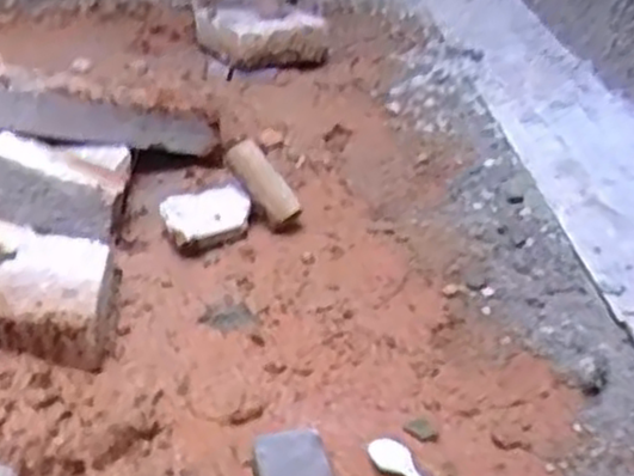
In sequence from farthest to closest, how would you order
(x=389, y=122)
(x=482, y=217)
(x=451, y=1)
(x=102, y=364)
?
(x=451, y=1), (x=389, y=122), (x=482, y=217), (x=102, y=364)

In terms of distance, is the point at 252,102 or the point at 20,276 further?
the point at 252,102

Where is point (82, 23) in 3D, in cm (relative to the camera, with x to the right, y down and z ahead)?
(-58.0, -53.1, 222.0)

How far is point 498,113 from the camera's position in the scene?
1.636 metres

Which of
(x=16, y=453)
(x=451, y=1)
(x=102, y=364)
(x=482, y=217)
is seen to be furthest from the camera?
(x=451, y=1)

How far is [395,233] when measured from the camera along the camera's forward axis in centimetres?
137.8

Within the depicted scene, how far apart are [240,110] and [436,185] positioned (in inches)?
17.59

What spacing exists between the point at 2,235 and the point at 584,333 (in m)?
0.819

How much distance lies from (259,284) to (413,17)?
1080 millimetres

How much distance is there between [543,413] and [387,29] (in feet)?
3.954

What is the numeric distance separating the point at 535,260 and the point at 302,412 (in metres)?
0.424

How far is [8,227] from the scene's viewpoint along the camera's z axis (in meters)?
1.311

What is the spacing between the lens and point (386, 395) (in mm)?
1076

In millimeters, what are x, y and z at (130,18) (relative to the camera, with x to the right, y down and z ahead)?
(-467, -550, 2251)

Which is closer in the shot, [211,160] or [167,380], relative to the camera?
[167,380]

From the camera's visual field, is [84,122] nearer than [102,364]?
No

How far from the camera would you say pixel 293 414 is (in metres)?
1.047

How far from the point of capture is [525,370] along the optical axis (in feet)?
3.609

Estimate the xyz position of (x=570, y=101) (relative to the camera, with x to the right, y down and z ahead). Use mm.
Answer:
(456, -246, 1641)

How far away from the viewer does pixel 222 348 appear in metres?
1.132

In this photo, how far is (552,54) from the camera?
1.828 metres

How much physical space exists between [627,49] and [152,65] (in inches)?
38.52

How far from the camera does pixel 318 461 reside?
0.942 metres
